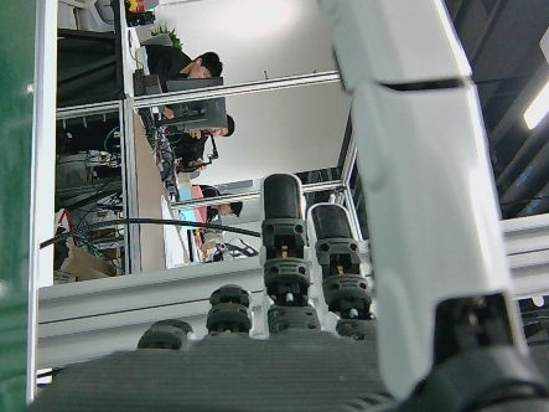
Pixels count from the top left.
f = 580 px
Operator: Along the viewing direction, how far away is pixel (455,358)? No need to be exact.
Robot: 7 cm
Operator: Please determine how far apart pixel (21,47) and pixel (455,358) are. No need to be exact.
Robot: 36 cm
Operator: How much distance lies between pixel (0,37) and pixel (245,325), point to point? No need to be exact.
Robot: 23 cm
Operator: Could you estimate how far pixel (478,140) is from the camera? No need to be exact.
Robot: 8 cm
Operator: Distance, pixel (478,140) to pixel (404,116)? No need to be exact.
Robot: 1 cm
